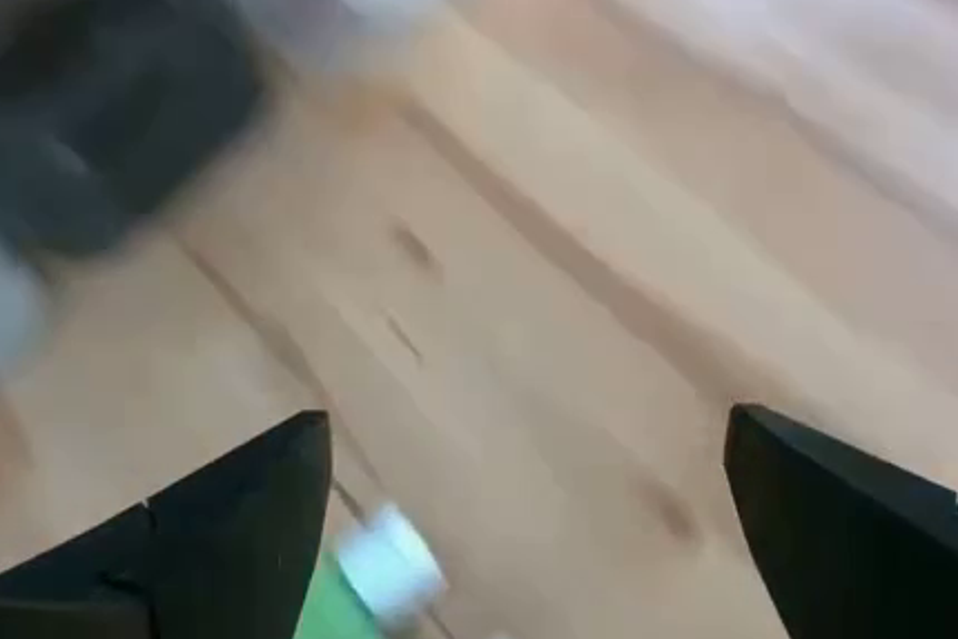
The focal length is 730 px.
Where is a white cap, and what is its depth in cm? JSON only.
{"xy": [388, 566], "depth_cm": 21.8}
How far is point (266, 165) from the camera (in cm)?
33.0
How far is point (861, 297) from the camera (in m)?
0.258
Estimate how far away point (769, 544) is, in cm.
9.9
